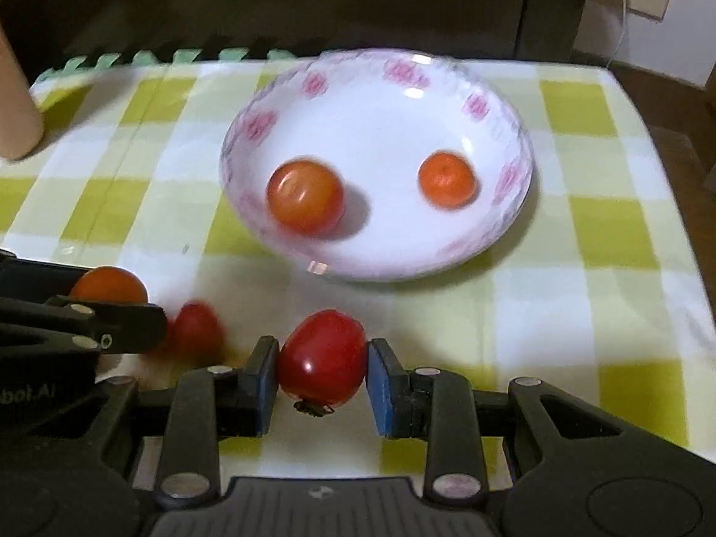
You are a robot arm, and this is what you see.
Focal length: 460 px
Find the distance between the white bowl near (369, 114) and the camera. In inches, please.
About 12.1 in from the camera.

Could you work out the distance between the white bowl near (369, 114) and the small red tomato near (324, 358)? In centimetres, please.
Close to 21.7 cm.

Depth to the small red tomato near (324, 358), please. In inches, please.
5.2 in or so.

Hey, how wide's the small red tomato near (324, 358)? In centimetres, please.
I'd say 3.0 cm.

